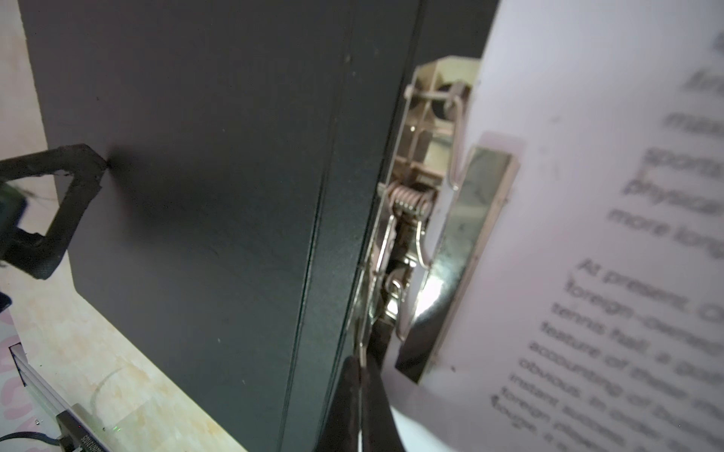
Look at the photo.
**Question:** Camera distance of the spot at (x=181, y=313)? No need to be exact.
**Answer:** Approximately 0.14 m

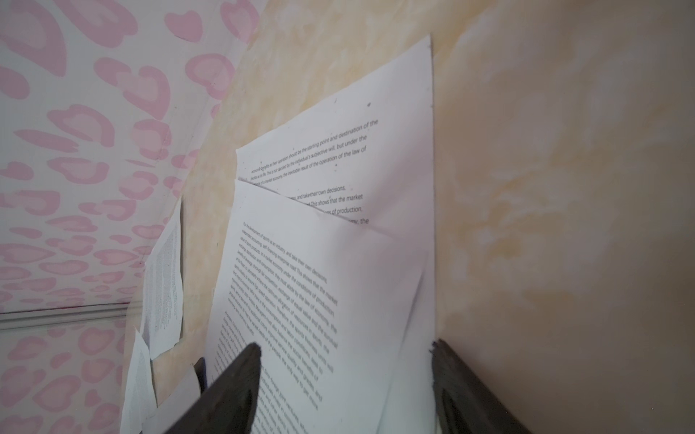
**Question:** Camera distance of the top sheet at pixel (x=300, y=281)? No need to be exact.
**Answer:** Approximately 0.16 m

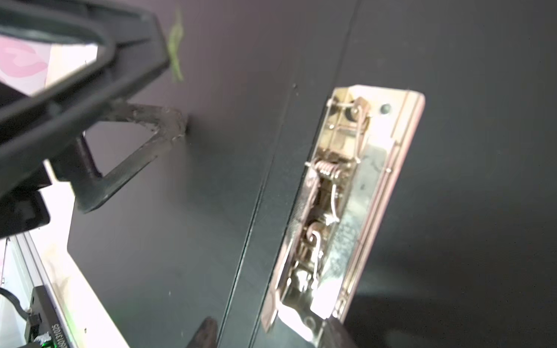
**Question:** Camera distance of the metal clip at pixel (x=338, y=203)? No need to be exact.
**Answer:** Approximately 0.10 m

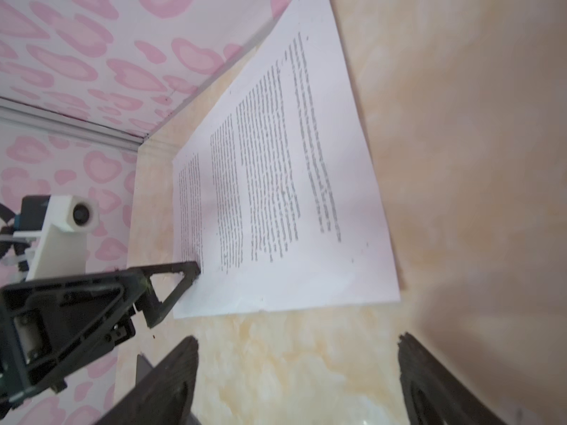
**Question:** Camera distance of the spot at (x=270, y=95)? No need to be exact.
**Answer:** Approximately 0.20 m

